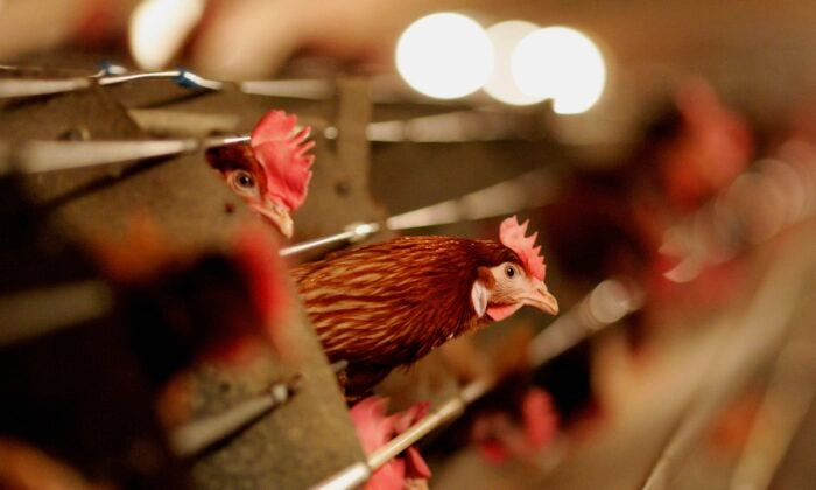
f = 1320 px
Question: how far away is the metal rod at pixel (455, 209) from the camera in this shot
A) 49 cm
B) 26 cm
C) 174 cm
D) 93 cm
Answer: D) 93 cm

